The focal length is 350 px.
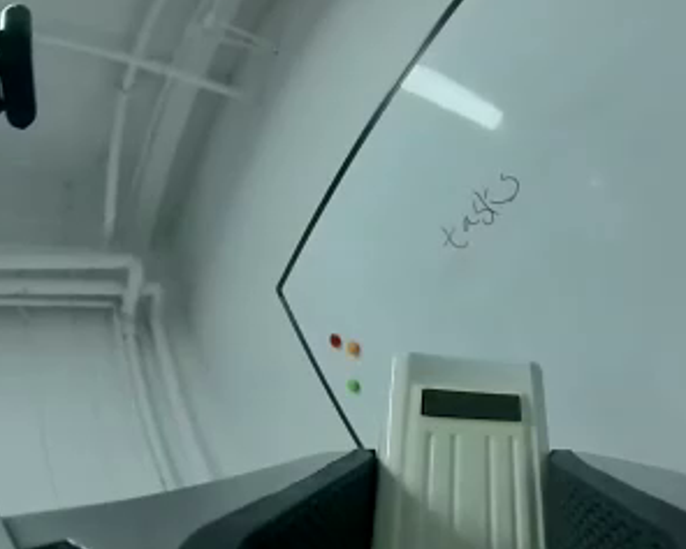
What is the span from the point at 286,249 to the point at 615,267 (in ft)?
4.382

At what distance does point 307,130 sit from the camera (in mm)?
1460

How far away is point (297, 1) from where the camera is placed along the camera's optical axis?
1.629 m

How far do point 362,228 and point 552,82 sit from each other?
422mm

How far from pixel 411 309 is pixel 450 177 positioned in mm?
232

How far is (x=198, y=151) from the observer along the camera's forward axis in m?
2.372

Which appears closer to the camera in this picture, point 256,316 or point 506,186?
point 506,186

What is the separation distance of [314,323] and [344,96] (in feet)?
3.003

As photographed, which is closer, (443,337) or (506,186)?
(506,186)

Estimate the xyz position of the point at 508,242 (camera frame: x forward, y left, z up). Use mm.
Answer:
(445, -225, 47)

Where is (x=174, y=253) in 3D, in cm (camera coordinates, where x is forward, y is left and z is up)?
(272.1, 126.2, 15.3)

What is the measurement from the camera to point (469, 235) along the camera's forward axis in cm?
49.6

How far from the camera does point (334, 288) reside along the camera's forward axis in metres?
0.764

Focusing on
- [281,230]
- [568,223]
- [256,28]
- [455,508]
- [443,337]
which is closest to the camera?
[455,508]

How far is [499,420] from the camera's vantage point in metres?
0.088

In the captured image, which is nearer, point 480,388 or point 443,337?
point 480,388

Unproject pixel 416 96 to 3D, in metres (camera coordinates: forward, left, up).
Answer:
(0.573, -0.111, 0.314)

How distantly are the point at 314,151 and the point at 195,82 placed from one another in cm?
74.2

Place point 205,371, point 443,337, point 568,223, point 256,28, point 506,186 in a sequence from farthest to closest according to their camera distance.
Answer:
point 205,371
point 256,28
point 443,337
point 506,186
point 568,223

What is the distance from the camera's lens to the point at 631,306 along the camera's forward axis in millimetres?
313

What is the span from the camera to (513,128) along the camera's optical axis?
0.431 meters

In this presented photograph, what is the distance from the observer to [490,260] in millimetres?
469

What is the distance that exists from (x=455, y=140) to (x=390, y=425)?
0.510m
